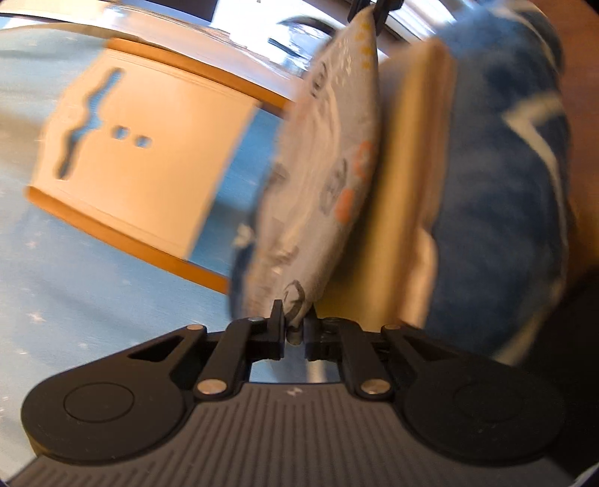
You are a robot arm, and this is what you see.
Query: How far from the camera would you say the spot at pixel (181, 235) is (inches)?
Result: 14.7 inches
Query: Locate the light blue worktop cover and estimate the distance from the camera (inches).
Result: (75, 281), 14.1 inches
